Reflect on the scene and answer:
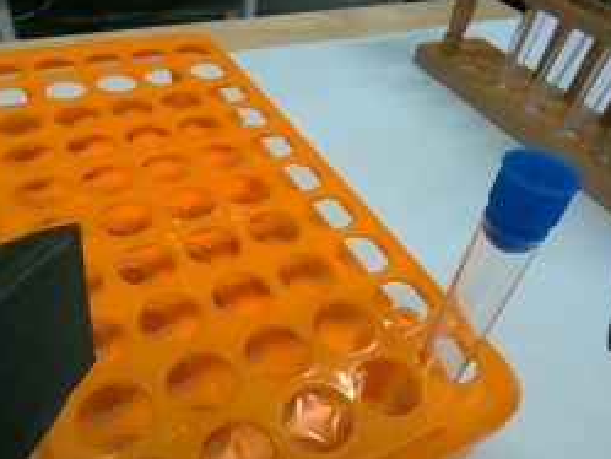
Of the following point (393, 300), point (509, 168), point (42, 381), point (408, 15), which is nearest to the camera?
point (42, 381)

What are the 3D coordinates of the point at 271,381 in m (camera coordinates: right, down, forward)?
(-0.009, 0.041, 0.142)

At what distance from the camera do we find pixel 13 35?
4.883ft

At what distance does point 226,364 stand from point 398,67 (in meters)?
0.323

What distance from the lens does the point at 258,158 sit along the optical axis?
0.214m

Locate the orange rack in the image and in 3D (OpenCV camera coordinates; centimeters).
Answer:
(185, 251), at (-3.9, 0.7, 17.2)

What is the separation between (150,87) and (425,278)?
15.2 cm

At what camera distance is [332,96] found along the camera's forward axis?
360mm

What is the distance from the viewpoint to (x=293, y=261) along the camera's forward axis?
0.583 ft

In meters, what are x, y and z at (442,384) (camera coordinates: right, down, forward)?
(0.038, 0.043, 0.149)

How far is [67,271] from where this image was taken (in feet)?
0.257

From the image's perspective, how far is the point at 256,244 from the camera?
17.8 cm

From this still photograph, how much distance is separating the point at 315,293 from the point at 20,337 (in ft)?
0.355

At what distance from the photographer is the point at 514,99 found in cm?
36.6

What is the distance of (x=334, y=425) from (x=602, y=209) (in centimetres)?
24.6

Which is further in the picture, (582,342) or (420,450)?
(582,342)

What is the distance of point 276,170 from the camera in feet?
0.686

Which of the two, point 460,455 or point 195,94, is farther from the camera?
point 195,94
